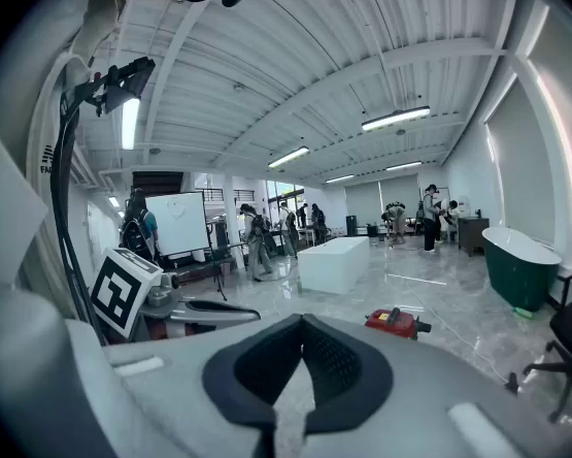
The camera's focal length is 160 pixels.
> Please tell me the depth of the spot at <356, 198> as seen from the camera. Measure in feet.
around 16.8 ft
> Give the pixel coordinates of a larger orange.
not in this picture
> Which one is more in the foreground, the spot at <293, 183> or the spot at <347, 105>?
the spot at <347, 105>
